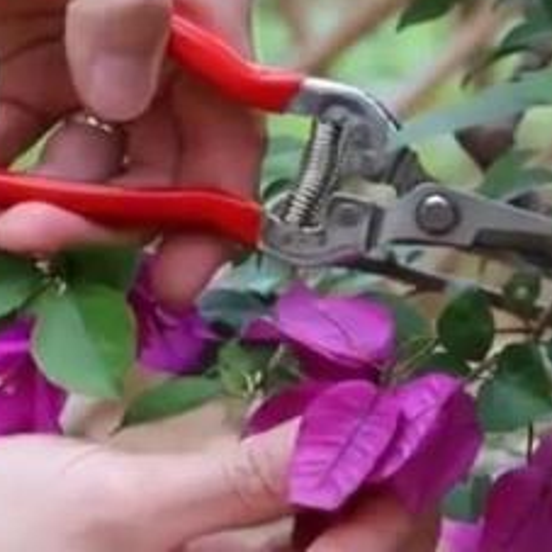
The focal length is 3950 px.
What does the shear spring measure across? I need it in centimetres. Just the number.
0.8
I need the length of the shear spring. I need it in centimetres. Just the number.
2.6
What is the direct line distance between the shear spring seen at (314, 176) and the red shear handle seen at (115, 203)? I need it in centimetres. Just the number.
5.0
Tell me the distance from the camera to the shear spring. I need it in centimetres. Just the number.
97.5
